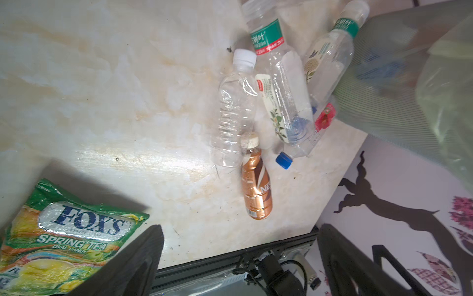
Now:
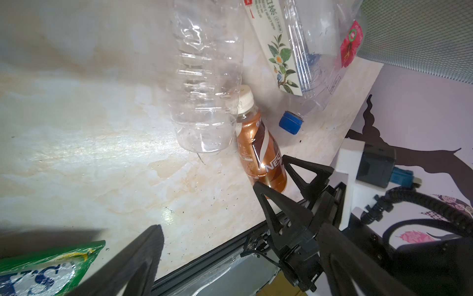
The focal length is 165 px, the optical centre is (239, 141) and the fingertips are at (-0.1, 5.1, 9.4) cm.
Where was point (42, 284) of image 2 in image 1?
[114, 229]
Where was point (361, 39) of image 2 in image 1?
[334, 113]
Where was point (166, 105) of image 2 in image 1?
[207, 136]
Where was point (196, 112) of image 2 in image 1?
[222, 143]
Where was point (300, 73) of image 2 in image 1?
[287, 130]
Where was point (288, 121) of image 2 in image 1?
[282, 159]
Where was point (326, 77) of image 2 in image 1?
[307, 133]
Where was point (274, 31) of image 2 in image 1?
[273, 106]
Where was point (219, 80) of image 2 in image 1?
[239, 126]
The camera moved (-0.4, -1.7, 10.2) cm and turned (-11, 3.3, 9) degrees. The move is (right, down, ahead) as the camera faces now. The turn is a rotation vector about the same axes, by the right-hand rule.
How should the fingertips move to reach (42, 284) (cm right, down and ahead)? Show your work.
Same point in image 1: (114, 229)
Lens distortion: small
With the camera's turn undone = (114, 229) rotated by (11, -3.3, -9) degrees = (123, 212)
Parallax in x = 123 − 42 = 81 px
Pixels from centre = 123 − 239 = -116 px
Depth = (focal length × move right − pixels from centre × move ahead) ÷ parallax = (165 × (-0.4) − (-116) × 10.2) ÷ 81 = (-66 − (-1183.2)) ÷ 81 = 1117.2 ÷ 81 = 13.8 cm
Right of the camera ≈ -16.4 cm
Down from the camera ≈ 11.2 cm
From the fingertips = (right, down, depth) − fingertips = (-16.4, 11.2, 13.8) − (-0.1, 5.1, 9.4) = (-16.3, 6.1, 4.4) cm
Is that point where the fingertips would close? no
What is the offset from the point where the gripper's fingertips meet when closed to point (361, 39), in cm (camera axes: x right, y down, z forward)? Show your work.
Same point in image 1: (334, 113)
Lens distortion: small
With the camera's turn undone = (334, 113) rotated by (11, -3.3, -9) degrees = (319, 66)
Parallax in x = 319 − 361 = -42 px
Pixels from centre = 319 − 239 = 80 px
Depth = (focal length × move right − pixels from centre × move ahead) ÷ parallax = (165 × (-0.4) − 80 × 10.2) ÷ (-42) = (-66 − 816) ÷ (-42) = -882 ÷ (-42) = 21.0 cm
Right of the camera ≈ 15.6 cm
Down from the camera ≈ -12.0 cm
From the fingertips = (right, down, depth) − fingertips = (15.6, -12.0, 21.0) − (-0.1, 5.1, 9.4) = (15.7, -17.1, 11.6) cm
Is that point where the fingertips would close? no
